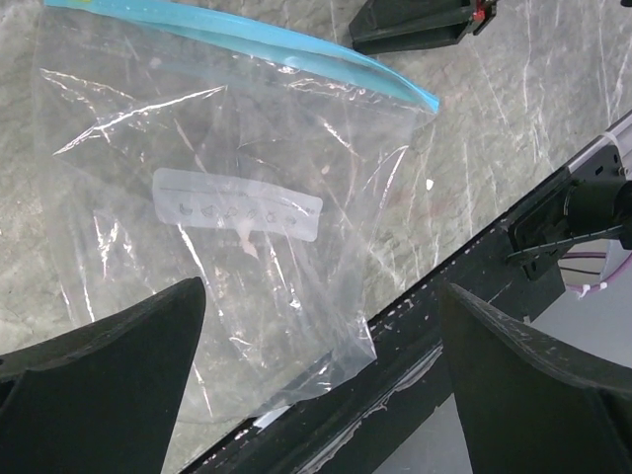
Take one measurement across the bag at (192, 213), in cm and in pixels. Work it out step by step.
Physical span ≈ 23.7 cm
Endpoints: (41, 176), (364, 256)
Span in pixels = √((364 - 41)² + (256 - 176)²) = 333 px
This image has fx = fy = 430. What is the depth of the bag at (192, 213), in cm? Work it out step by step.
Distance = focal length × physical span / span in pixels = 430 × 23.7 / 333 = 30.6 cm
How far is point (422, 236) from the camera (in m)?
0.395
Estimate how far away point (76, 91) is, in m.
0.264
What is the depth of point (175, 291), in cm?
12.6
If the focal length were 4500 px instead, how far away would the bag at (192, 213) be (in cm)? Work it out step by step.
Distance = focal length × physical span / span in pixels = 4500 × 23.7 / 333 = 320.3 cm
